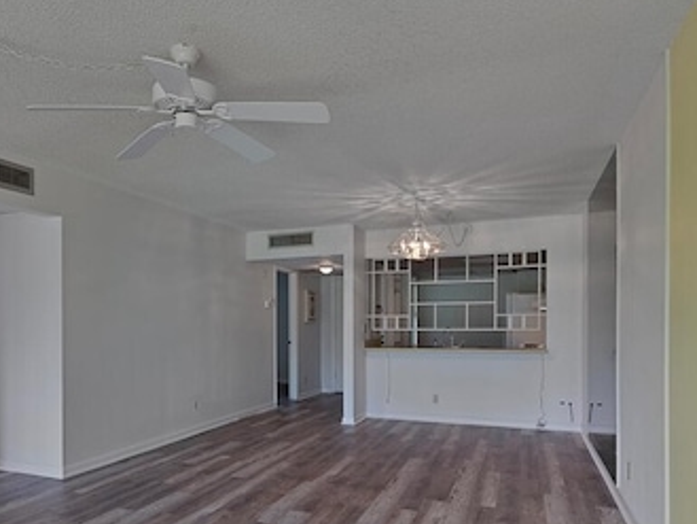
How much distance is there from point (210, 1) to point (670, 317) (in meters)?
2.32

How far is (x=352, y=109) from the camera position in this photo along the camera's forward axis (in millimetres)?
3128

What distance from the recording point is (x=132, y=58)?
2.41 meters

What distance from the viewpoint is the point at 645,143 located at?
3.15m

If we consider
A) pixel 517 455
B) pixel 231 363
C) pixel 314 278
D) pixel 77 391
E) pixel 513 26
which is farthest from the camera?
pixel 314 278

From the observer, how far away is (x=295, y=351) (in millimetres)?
8167

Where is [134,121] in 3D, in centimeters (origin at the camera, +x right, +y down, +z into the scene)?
(-130, -82, 314)

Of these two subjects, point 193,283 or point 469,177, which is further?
point 193,283

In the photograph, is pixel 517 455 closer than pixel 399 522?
No

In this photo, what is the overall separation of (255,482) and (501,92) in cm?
307

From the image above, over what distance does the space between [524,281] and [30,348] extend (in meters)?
5.40

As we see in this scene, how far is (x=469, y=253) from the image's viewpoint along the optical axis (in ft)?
22.1

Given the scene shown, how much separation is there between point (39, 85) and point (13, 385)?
2.60 metres

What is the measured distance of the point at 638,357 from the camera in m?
3.15

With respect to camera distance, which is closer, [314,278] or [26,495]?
[26,495]

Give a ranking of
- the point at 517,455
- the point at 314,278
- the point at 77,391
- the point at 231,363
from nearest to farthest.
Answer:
the point at 77,391, the point at 517,455, the point at 231,363, the point at 314,278

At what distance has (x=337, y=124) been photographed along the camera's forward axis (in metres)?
3.35

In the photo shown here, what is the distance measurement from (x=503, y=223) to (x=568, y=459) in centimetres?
281

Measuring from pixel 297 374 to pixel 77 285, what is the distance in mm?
4572

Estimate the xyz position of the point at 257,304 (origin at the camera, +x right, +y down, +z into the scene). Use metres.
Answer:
(-1.27, 0.60, 7.03)

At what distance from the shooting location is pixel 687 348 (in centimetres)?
228

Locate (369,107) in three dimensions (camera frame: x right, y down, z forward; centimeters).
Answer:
(9, -83, 311)

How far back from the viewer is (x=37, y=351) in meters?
3.92
